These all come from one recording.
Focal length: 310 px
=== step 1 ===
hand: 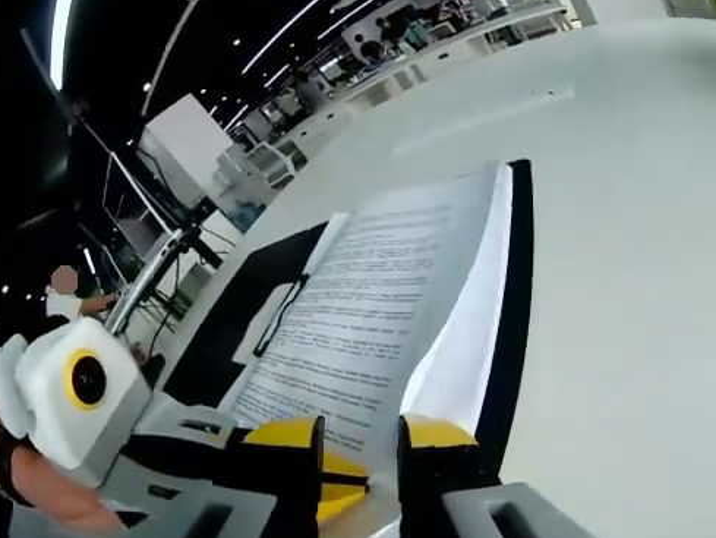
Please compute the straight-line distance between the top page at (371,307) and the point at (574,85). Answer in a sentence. The point at (574,85) lies at a distance from the top page at (371,307) of about 39.1cm.
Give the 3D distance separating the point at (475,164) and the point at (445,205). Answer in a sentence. In the real scene, the point at (475,164) and the point at (445,205) are separated by 7.9cm, point to point.
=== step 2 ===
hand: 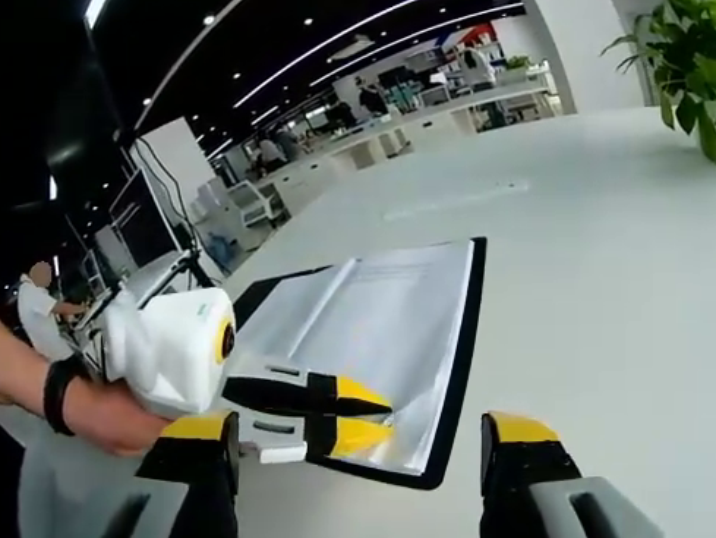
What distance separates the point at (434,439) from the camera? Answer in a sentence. The point at (434,439) sits 19.2cm from the camera.
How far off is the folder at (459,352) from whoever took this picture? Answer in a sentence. The folder at (459,352) lies at roughly 25.2cm from the camera.
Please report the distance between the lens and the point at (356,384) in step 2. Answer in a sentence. The camera depth at the point at (356,384) in step 2 is 22.6cm.
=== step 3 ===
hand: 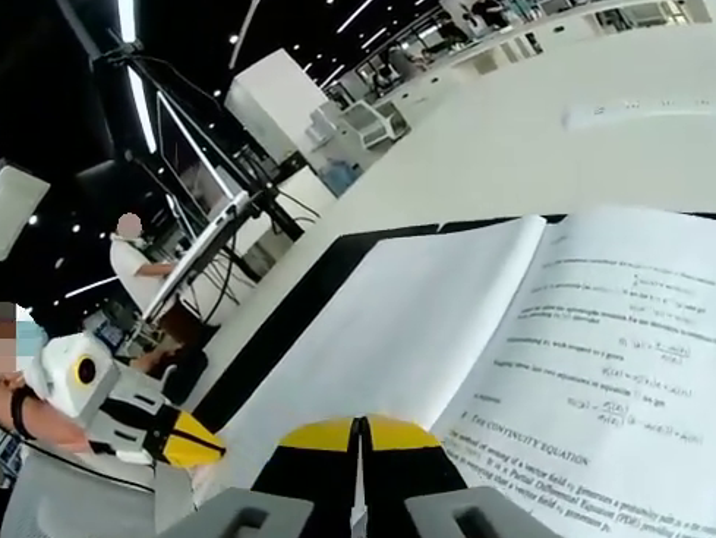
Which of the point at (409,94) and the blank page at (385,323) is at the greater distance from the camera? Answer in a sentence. From the camera's viewpoint, the farther of the point at (409,94) and the blank page at (385,323) is the point at (409,94).
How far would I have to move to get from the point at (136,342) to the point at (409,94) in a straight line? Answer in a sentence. A straight line from the point at (136,342) to the point at (409,94) would be 575.8cm long.
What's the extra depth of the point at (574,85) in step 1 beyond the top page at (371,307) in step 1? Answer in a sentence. The point at (574,85) in step 1 is more remote from the camera than the top page at (371,307) in step 1 by 6.9cm.
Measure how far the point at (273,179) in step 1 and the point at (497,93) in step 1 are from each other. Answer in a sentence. From the point at (273,179) in step 1 to the point at (497,93) in step 1 it is 326.0cm.
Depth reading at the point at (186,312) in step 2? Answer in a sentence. The point at (186,312) in step 2 sits 14.6cm from the camera.
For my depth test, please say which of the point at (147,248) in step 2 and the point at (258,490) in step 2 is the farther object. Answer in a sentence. In terms of distance to the camera, between the point at (147,248) in step 2 and the point at (258,490) in step 2 the larger belongs to the point at (147,248) in step 2.
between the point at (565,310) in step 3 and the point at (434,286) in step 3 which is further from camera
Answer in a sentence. Comparing the point at (434,286) in step 3 and the point at (565,310) in step 3, the more distant object is the point at (434,286) in step 3.
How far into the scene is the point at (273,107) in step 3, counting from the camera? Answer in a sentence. The estimated depth of the point at (273,107) in step 3 from the camera is 378.8cm.
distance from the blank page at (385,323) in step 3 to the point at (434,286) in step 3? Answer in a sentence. Measured in 3D, the distance from the blank page at (385,323) in step 3 to the point at (434,286) in step 3 is 3.9cm.
